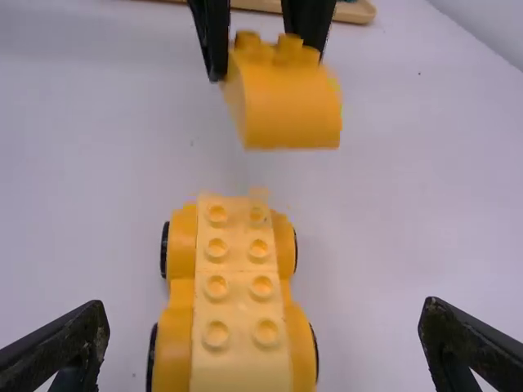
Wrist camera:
> The block at x=290, y=101 within 3.9 cm of the fingers' ends? (yes/no)
no
